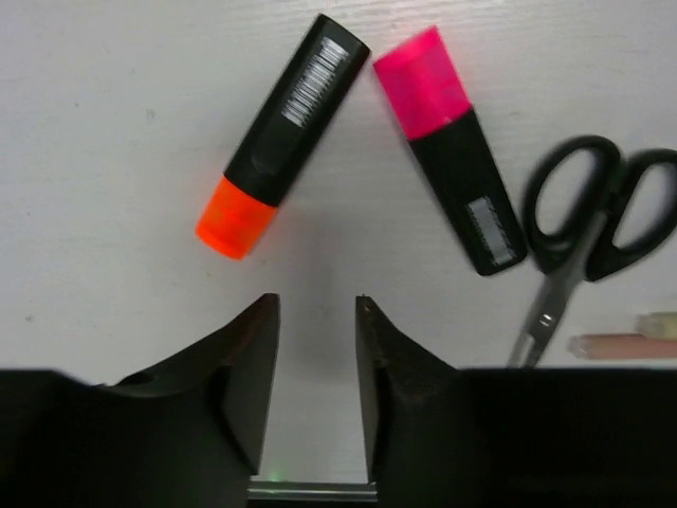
pixel (479, 239) camera depth ... 17.8 centimetres.
pixel (72, 288) depth from viewpoint ... 22.2 centimetres.
depth of pixel (455, 188) ... 16.7 centimetres.
dist pixel (311, 411) to pixel (54, 311) ... 15.6 centimetres.
depth to pixel (54, 311) ... 23.0 centimetres.
